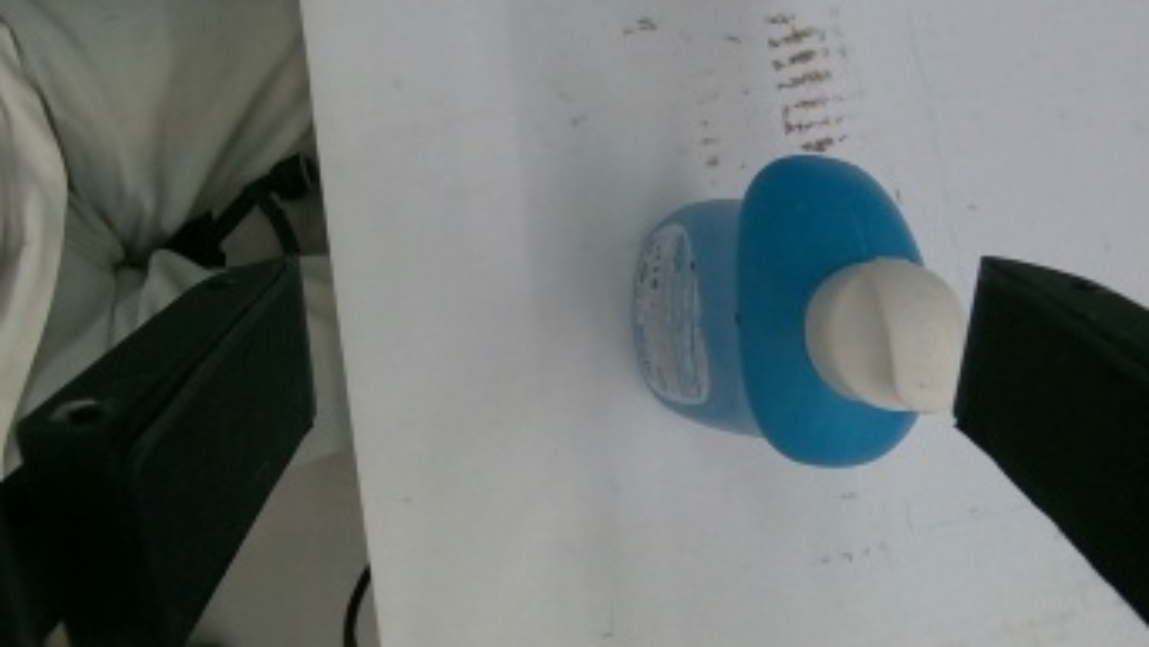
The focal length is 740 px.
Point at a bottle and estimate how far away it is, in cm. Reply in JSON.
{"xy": [796, 318], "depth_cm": 17.3}
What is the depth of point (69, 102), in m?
0.44
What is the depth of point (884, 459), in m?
0.35
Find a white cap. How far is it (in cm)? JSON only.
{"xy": [884, 321], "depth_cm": 15.2}
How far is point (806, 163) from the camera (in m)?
0.20
